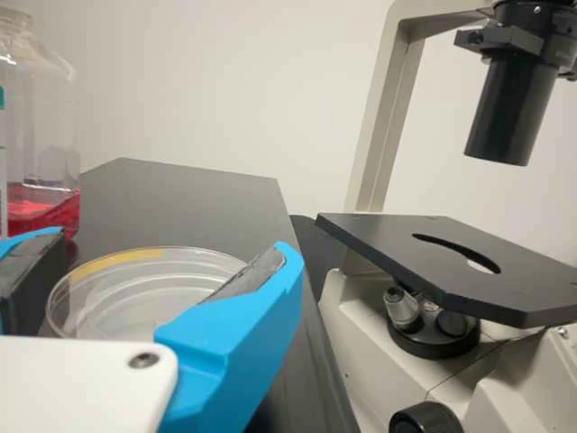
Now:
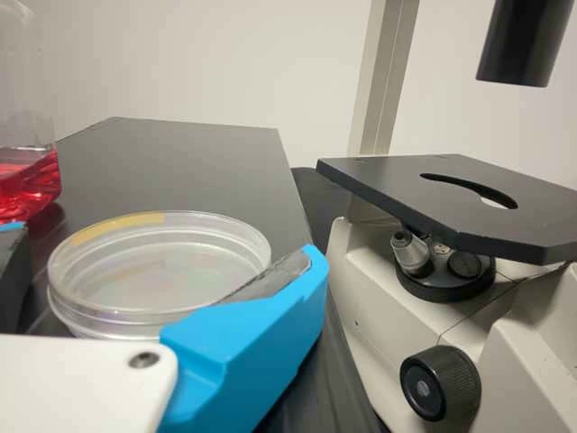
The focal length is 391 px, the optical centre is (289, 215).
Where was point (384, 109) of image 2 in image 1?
[382, 167]
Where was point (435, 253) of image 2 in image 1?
[425, 310]
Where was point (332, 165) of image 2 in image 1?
[330, 219]
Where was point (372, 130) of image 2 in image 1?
[370, 185]
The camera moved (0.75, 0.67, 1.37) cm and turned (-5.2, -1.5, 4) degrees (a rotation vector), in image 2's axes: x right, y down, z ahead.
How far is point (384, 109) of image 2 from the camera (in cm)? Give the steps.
In image 1: (382, 167)
Lens distortion: small
With the camera's turn undone = (382, 167) rotated by (5.2, 1.5, -4) degrees = (390, 123)
Shift in y = 123 − 109 = 14 px
Pixels from centre = 123 − 215 = -92 px
Depth = (focal length × move down − pixels from centre × move ahead) / shift = (391 × 0.67 − (-92) × 1.37) / 14 = (261.97 − (-126.04)) / 14 = 388.01 / 14 = 27.7 cm
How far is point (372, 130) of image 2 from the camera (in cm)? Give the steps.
In image 1: (370, 185)
Lens distortion: small
With the camera's turn undone = (370, 185) rotated by (5.2, 1.5, -4) degrees = (378, 143)
Shift in y = 143 − 130 = 13 px
Pixels from centre = 143 − 215 = -72 px
Depth = (focal length × move down − pixels from centre × move ahead) / shift = (391 × 0.67 − (-72) × 1.37) / 13 = (261.97 − (-98.64)) / 13 = 360.61 / 13 = 27.7 cm
